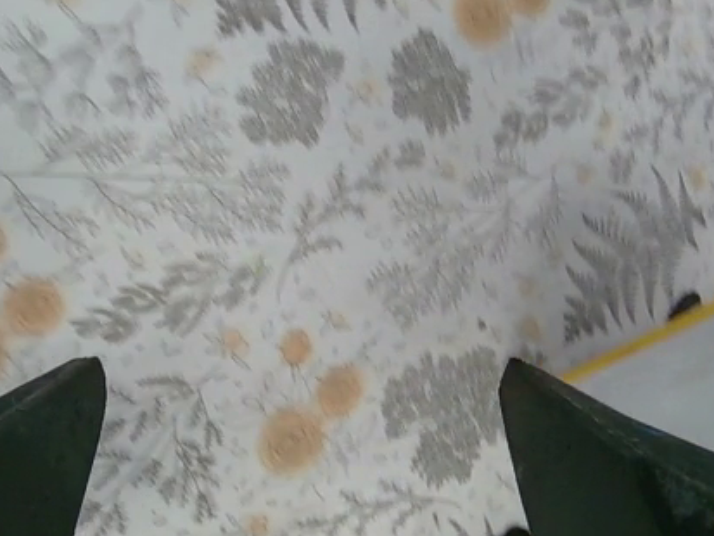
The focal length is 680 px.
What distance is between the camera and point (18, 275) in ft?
1.075

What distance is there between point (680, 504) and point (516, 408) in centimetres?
6.2

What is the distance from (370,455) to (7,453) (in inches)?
13.13

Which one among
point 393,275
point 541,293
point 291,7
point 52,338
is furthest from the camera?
point 541,293

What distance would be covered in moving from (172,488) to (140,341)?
0.275ft

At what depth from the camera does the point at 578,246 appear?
47.8 cm

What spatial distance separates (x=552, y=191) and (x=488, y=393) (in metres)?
0.142

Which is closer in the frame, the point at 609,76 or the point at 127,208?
the point at 127,208

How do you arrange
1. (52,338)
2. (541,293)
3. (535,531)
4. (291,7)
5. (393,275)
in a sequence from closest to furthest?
1. (535,531)
2. (52,338)
3. (291,7)
4. (393,275)
5. (541,293)

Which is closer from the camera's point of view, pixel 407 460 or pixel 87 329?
pixel 87 329

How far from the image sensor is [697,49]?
520 millimetres

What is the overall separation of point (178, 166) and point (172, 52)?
0.198 feet

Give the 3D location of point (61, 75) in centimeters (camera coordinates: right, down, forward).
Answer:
(-14.9, -9.7, 33.4)

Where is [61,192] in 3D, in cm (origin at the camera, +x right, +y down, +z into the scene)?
(-15.0, -3.8, 33.6)

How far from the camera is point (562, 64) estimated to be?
46.8cm

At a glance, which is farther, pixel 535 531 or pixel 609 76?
pixel 609 76

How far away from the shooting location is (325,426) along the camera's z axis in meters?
0.401

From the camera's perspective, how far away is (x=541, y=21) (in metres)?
0.459

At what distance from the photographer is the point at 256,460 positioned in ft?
1.257

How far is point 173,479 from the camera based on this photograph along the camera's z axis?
0.363 meters

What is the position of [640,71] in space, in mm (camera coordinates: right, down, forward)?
(199, -138, 497)

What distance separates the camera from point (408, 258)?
42.2cm

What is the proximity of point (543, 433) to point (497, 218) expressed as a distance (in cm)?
33.5
